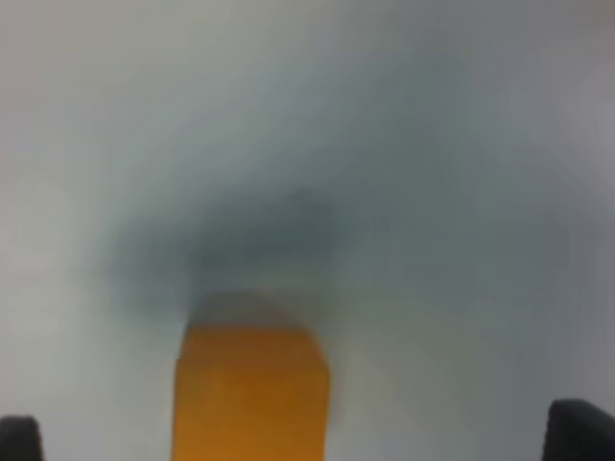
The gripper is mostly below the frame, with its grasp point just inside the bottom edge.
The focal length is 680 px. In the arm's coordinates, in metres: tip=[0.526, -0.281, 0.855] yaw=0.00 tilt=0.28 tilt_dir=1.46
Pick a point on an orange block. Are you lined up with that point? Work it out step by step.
Orange block: at (249, 414)
Going straight down, the gripper lands at: (259, 368)
Gap right in the picture ≈ -0.002 m
Gap up in the picture ≈ -0.011 m
Picture right, in the arm's axes = (cos(yaw), sin(yaw)) = (cos(0.00), sin(0.00)) = (1.000, 0.000)
Picture up, in the arm's axes = (-sin(yaw), cos(yaw)) = (0.000, 1.000)
Move = gap right × picture right + gap up × picture up = -0.002 × (1.000, 0.000) + (-0.011) × (0.000, 1.000) = (-0.002, -0.011) m
Target = tip + move = (0.526, -0.281) + (-0.002, -0.011) = (0.524, -0.292) m
Length of the move = √((-0.002)² + (-0.011)²) = 0.011 m
Lined up (within 0.02 m)? 0.011 < 0.02, so yes
